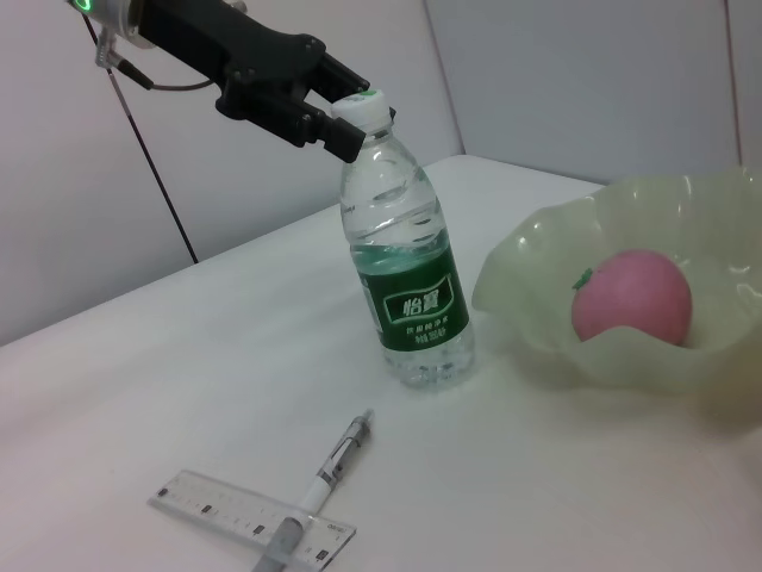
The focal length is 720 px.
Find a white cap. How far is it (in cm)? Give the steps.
Pixel: (360, 107)
Endpoints: (355, 95), (369, 135)
Apparent span = √((369 − 355)² + (135 − 95)²) = 42 px
Real span ≈ 2.3 cm
Depth = focal length × real span ÷ apparent span = 720 × 2.3 ÷ 42 = 39.4 cm
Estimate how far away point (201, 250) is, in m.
0.841
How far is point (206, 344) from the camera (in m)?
0.609
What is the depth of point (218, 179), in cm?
81.5
